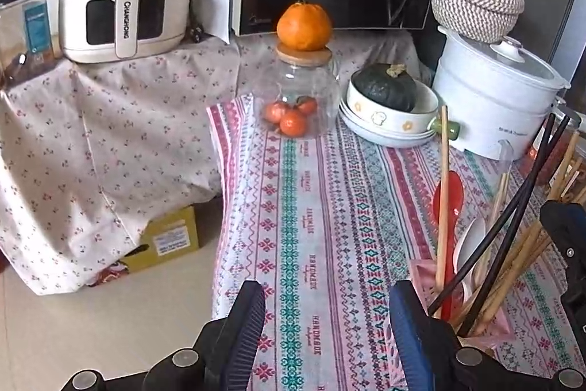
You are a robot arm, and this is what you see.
Left or right: which way does the pink utensil holder at pixel (498,330) travel to reach the squash in this shot?
=> left
Someone wants to drag the squash to the white pot at pixel (495,88). Do they drag it right or left in the picture?
=> right
With respect to the white spoon at pixel (469,238), what is the relative position of the white pot at pixel (495,88) along the camera's left/right, up/down and forward/back axes? Use cm.
=> 14.9 to the right, 20.5 up, 22.5 forward
Would a robot that picked up the squash and carried it to the red spoon at pixel (455,191) need to move it farther from the camera or closer to the camera?
=> closer
In the photo, compared with the squash, is the red spoon at pixel (455,191) down or up?
=> down
To bring the white pot at pixel (495,88) over to the pink utensil holder at pixel (498,330), does the robot need to move it down or up in the image?
=> down
Toward the pink utensil holder at pixel (498,330): does the white pot at pixel (495,88) go closer to the camera or farther from the camera?
=> closer
